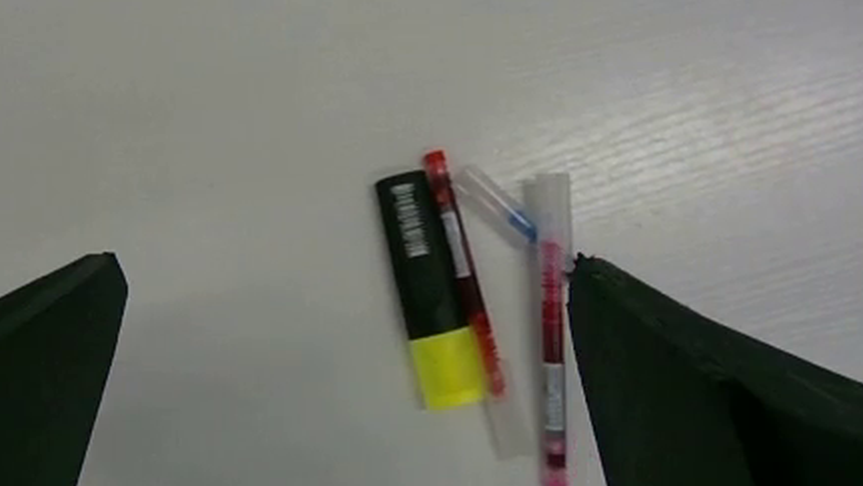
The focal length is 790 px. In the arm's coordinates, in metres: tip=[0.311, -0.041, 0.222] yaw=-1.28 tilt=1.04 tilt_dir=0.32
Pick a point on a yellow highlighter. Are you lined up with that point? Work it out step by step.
Yellow highlighter: pixel (426, 287)
Going straight down, the gripper lands at: (385, 290)
Error right in the picture ~ 0.018 m
Error up in the picture ~ 0.001 m
Picture right, in the arm's axes = (cos(yaw), sin(yaw)) = (cos(-1.28), sin(-1.28)) = (0.287, -0.958)
Picture up, in the arm's axes = (-sin(yaw), cos(yaw)) = (0.958, 0.287)
Move = error right * picture right + error up * picture up = 0.018 * (0.287, -0.958) + 0.001 * (0.958, 0.287) = (0.006, -0.017) m
New position = tip + move = (0.311, -0.041) + (0.006, -0.017) = (0.317, -0.058) m
Length of the move = sqrt(0.006**2 + (-0.017)**2) = 0.018 m
Lined up (within 0.02 m)? 0.018 < 0.02, so yes
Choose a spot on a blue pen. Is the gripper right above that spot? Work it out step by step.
Blue pen: pixel (490, 205)
Going straight down, the gripper lands at: (385, 290)
Error right in the picture ~ 0.048 m
Error up in the picture ~ 0.039 m
Picture right, in the arm's axes = (cos(yaw), sin(yaw)) = (cos(-1.28), sin(-1.28)) = (0.287, -0.958)
Picture up, in the arm's axes = (-sin(yaw), cos(yaw)) = (0.958, 0.287)
Move = error right * picture right + error up * picture up = 0.048 * (0.287, -0.958) + 0.039 * (0.958, 0.287) = (0.051, -0.035) m
New position = tip + move = (0.311, -0.041) + (0.051, -0.035) = (0.362, -0.076) m
Length of the move = sqrt(0.051**2 + (-0.035)**2) = 0.062 m
Lined up (within 0.02 m)? 0.062 >= 0.02, so no
